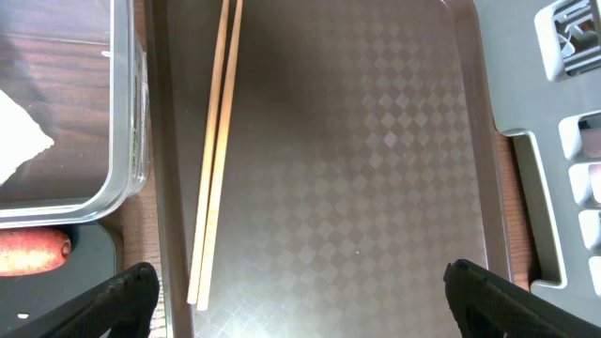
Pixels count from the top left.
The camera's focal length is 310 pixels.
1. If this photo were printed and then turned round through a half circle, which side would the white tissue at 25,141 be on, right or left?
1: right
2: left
1
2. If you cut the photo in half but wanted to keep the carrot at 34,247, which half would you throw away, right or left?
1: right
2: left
1
